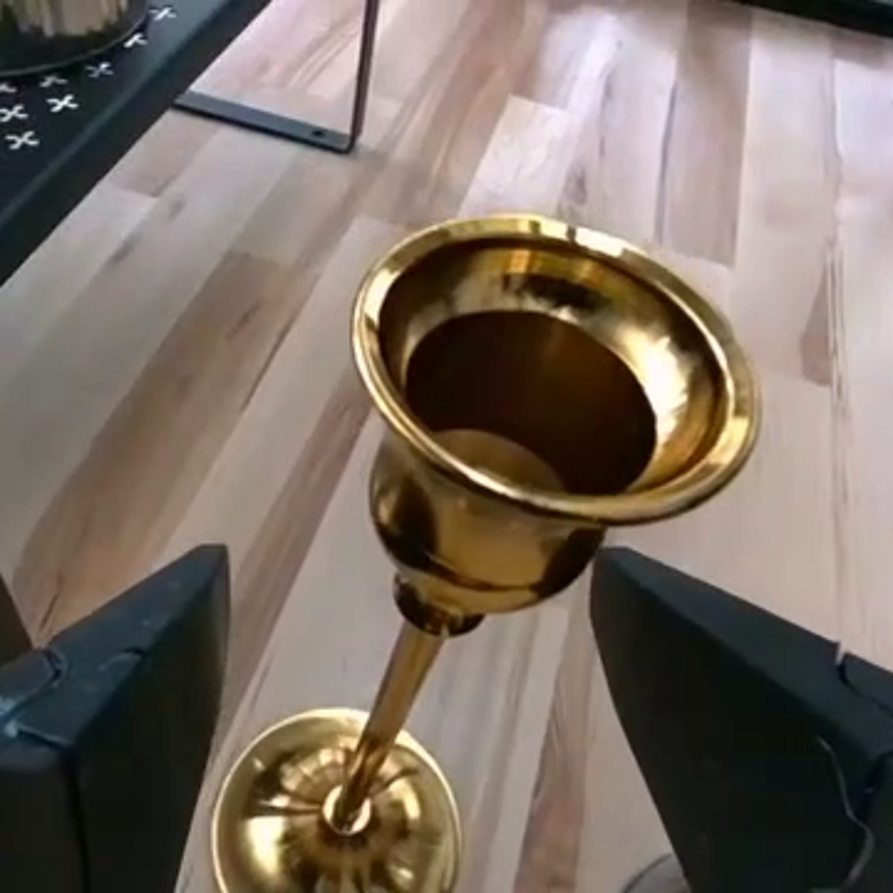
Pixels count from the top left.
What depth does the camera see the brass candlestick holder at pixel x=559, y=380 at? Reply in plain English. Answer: Approximately 9.6 cm.
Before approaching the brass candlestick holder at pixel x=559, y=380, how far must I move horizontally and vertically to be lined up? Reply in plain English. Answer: Roughly 1.7 cm to the right and 3.1 cm up.
